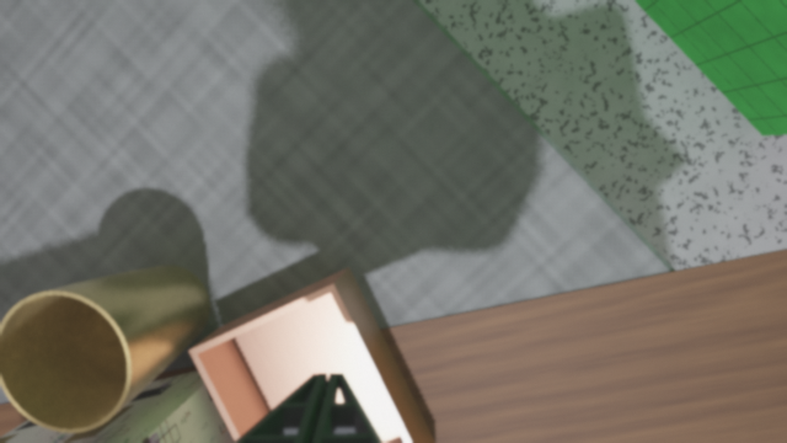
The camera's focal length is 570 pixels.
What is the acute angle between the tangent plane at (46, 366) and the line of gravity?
3 deg
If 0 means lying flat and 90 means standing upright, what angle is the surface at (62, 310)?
86 deg
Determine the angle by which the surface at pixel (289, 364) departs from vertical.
90 deg
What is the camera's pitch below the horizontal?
81 deg
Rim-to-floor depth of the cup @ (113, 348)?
6.5 centimetres
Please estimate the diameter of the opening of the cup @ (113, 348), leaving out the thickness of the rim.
4.3 centimetres
